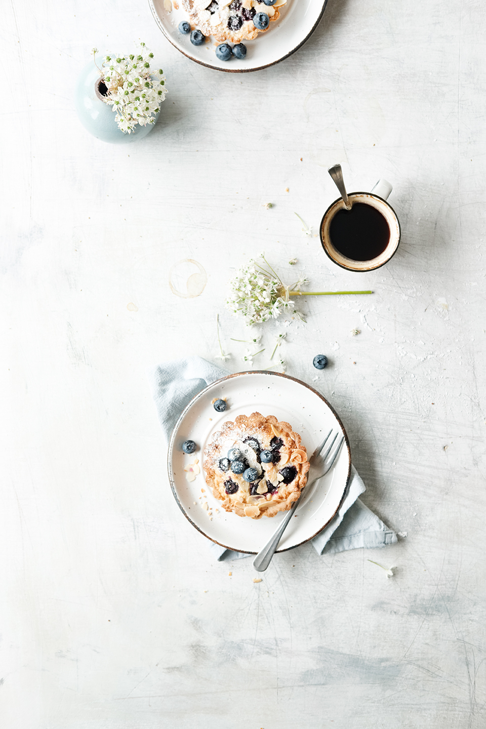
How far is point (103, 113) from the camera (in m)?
1.334
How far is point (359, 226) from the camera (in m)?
1.335
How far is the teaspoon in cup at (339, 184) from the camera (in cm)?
131.0
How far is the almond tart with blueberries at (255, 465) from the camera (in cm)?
131.3
